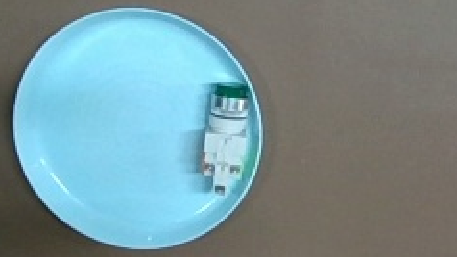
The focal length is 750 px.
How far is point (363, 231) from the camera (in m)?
0.60
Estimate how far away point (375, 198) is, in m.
0.59
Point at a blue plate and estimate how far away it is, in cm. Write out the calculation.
Position in the image: (114, 94)
Endpoints: (14, 128), (262, 128)
Span in the image = 262 - 14 = 248 px
Physical span: about 18.6 cm
Distance = focal length * physical span / span in the image = 750 * 18.6 / 248 = 56.3 cm
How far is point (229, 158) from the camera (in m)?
0.54
